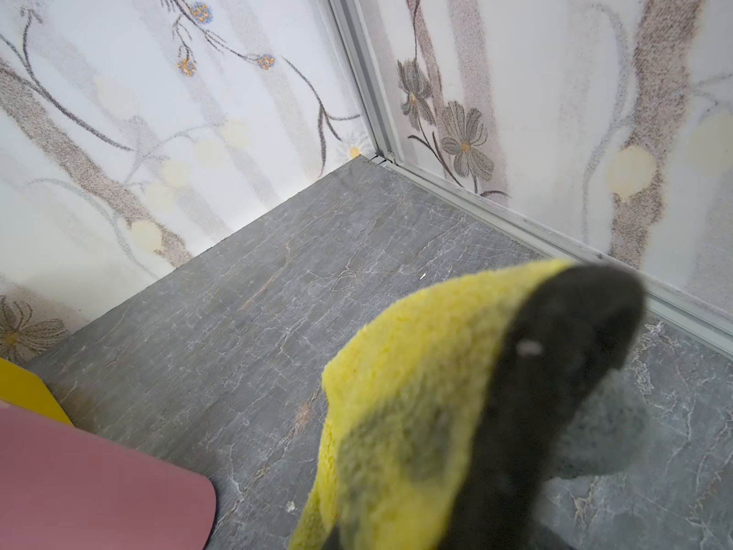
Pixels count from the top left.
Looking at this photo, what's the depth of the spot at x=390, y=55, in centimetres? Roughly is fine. 44
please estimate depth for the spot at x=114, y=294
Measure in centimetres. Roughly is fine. 51
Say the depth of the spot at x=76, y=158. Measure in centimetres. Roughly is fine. 43
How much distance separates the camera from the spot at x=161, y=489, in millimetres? 208
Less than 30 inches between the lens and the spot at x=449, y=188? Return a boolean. true
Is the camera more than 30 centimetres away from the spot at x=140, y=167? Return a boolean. true
